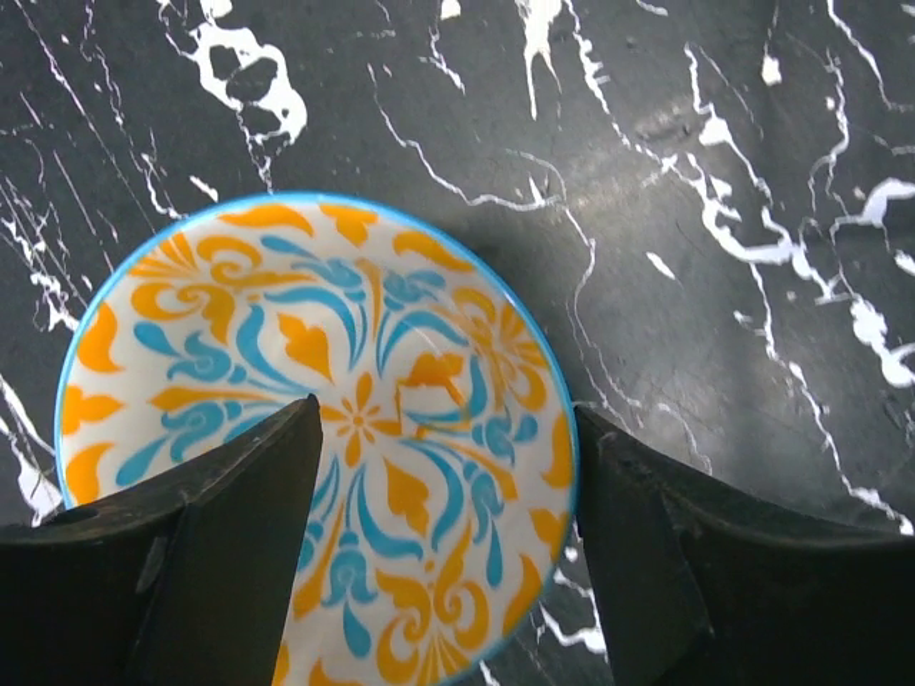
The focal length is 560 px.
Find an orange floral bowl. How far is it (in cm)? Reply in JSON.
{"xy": [268, 300], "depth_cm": 15.4}
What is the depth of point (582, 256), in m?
0.16
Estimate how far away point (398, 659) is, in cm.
13.5
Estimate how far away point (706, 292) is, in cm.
16.2
